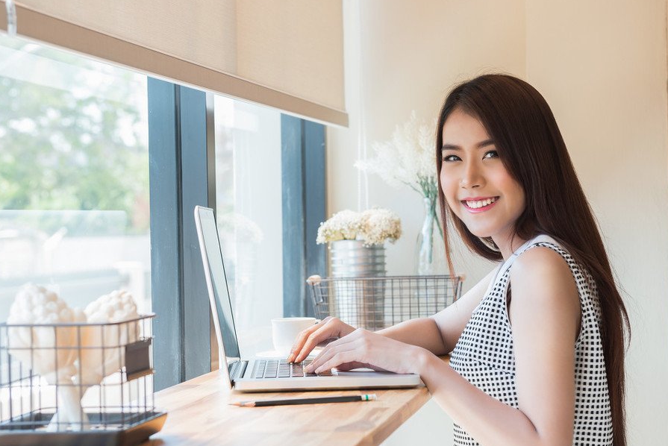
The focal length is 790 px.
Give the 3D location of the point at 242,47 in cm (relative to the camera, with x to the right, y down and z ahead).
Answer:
(-23, -45, 202)

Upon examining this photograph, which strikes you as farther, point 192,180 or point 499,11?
point 499,11

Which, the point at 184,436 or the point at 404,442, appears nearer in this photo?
the point at 184,436

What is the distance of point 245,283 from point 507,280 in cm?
116

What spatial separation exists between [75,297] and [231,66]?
0.70 meters

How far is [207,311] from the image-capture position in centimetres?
206

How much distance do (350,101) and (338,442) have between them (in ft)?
6.09

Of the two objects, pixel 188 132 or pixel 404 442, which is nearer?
pixel 188 132

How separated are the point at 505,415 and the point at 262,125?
1.49 meters

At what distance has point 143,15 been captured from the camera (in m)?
1.58

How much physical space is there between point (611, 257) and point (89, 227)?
1.58 meters

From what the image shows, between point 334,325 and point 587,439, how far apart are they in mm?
560

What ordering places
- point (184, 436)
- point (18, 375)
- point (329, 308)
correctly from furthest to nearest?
point (329, 308) > point (18, 375) > point (184, 436)

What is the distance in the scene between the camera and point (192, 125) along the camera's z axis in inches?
79.6

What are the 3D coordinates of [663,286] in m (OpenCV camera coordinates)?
(1.01, 0.19, 2.39)

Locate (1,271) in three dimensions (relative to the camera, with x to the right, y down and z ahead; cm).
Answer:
(-57, 8, 137)

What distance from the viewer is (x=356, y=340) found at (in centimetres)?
138

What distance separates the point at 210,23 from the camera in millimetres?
1862

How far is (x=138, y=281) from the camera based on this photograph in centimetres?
181

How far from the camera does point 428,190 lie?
2402 millimetres

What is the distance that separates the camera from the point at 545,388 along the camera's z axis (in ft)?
3.87

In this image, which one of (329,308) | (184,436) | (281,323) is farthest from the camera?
(329,308)

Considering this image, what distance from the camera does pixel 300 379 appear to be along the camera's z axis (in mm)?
1429
